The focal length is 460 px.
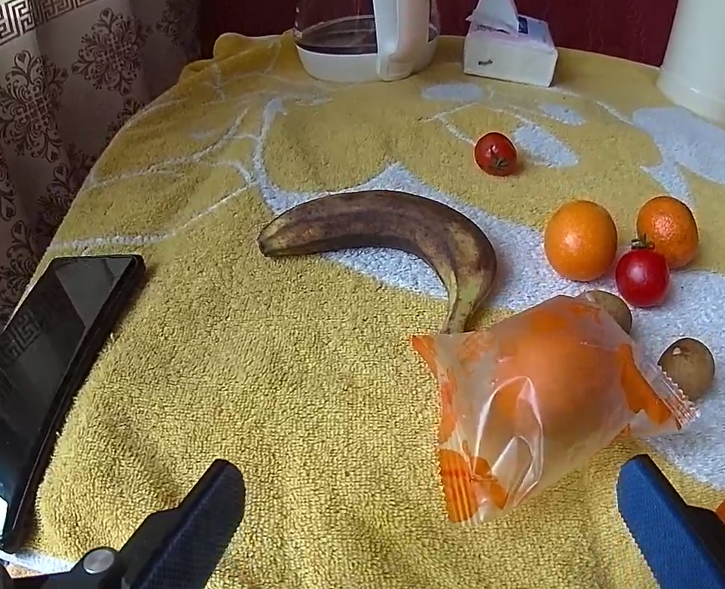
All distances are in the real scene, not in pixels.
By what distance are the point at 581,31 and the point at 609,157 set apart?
731 mm

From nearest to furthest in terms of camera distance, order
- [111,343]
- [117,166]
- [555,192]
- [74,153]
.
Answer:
1. [111,343]
2. [555,192]
3. [117,166]
4. [74,153]

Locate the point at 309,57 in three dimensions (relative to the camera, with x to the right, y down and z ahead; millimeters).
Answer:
(-61, -241, 428)

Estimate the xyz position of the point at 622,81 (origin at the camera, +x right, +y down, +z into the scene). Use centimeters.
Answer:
(29.6, -26.1, 44.5)

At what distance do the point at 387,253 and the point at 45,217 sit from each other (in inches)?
20.50

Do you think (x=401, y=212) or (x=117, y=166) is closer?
(x=401, y=212)

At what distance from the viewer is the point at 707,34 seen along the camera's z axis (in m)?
0.345

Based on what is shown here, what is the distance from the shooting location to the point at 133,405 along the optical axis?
173 millimetres

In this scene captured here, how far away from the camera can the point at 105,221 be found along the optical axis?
0.277 meters

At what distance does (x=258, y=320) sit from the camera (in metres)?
0.211

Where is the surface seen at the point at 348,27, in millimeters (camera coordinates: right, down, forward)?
(-22, -258, 397)

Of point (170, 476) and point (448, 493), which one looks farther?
point (170, 476)

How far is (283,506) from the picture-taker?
0.146 meters

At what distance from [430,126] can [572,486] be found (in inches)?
10.87

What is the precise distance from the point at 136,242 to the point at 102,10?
0.551m

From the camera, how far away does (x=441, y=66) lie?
451mm

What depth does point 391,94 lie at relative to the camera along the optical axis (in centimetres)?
38.7

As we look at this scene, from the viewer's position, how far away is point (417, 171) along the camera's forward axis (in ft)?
0.973

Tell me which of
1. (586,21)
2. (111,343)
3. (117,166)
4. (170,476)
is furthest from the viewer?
(586,21)

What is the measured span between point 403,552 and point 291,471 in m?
0.049

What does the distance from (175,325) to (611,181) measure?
0.951 ft

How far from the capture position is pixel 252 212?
26.9cm

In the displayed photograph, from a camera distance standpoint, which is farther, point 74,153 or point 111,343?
point 74,153
